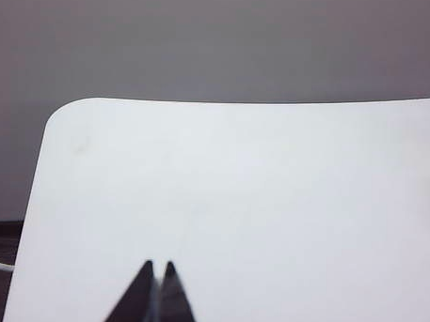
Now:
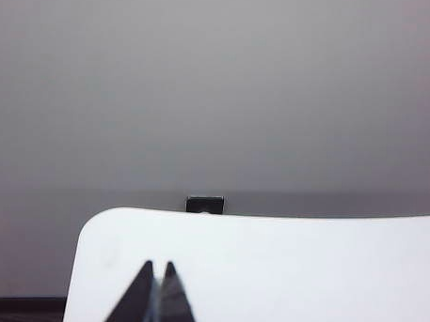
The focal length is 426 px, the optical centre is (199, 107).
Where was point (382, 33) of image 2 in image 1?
out of view
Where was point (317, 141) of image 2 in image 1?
[306, 45]
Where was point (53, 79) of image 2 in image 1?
out of view
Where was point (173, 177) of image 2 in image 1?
[154, 90]
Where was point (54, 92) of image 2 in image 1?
out of view
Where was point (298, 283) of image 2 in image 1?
[287, 160]
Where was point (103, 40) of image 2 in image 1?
out of view
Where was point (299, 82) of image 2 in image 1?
out of view
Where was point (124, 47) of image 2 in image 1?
out of view
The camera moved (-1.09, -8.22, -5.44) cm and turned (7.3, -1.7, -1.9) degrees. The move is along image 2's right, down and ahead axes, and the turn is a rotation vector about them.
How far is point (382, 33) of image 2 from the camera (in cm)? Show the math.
Same point in image 1: out of view, so can't triangulate
Depth ~ 81.9 cm
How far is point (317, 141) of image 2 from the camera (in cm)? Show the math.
Same point in image 1: (306, 45)
Lens distortion: small
Without the rotation = (306, 45) rotated by (-7.3, 1.7, 1.9) degrees = (320, 103)
Shift in y = 103 - 141 = -38 px
Pixels from centre = 103 - 107 = -4 px
Depth = (focal length * move down - pixels from centre * move ahead) / shift = (426 * (-8.22) - (-4) * (-5.44)) / (-38) = (-3501.72 - 21.76) / (-38) = -3523.48 / (-38) = 92.7 cm
